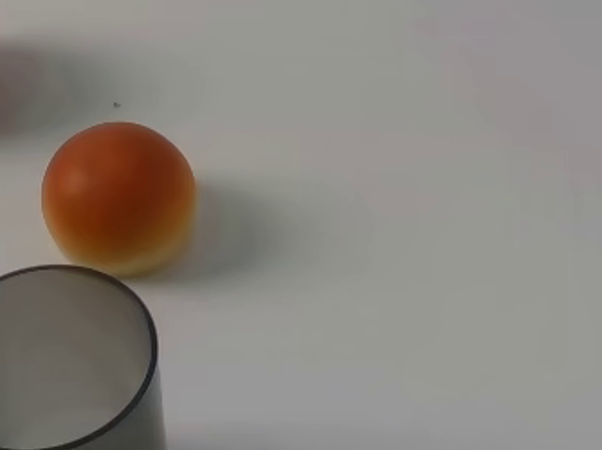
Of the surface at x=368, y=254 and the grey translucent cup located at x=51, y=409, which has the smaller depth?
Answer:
the grey translucent cup located at x=51, y=409
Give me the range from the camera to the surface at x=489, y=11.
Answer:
23.1 inches
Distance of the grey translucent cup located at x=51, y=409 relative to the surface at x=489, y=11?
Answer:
12.8 inches
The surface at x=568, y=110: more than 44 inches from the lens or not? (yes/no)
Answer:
no
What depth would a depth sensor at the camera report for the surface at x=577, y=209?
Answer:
19.6 inches
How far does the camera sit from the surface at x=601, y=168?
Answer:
20.3 inches
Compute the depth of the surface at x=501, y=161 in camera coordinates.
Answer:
20.3 inches
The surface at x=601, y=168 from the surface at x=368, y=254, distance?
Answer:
4.8 inches
